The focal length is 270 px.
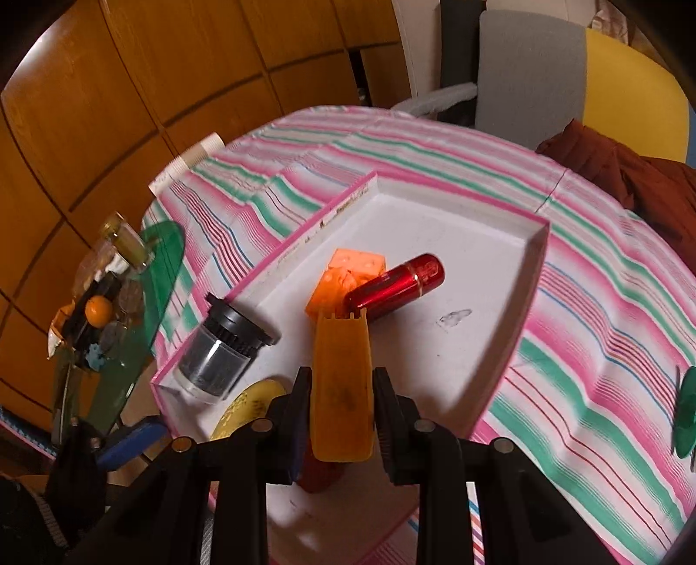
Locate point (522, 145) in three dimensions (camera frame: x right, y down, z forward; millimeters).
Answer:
(595, -519, 614)

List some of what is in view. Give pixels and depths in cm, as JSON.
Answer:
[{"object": "tray", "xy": [500, 260], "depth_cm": 18.8}]

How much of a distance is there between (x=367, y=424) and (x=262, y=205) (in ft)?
0.96

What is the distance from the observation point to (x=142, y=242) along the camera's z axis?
0.32m

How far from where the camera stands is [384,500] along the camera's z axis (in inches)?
4.57

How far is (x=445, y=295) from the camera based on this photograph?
18.3cm

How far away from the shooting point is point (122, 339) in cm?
26.0

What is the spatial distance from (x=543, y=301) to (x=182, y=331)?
0.31 meters

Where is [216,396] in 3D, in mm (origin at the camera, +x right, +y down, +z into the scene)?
(-84, 63, 159)

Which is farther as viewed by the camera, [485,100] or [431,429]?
[485,100]

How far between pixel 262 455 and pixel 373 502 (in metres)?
0.09

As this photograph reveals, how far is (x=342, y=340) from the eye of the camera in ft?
0.40

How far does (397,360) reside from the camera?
166 mm

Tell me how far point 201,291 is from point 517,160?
0.42 meters

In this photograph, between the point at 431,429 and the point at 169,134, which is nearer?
the point at 431,429

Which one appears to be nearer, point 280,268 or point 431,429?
point 431,429

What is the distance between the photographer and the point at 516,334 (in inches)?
5.03

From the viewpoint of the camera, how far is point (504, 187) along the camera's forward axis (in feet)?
0.79
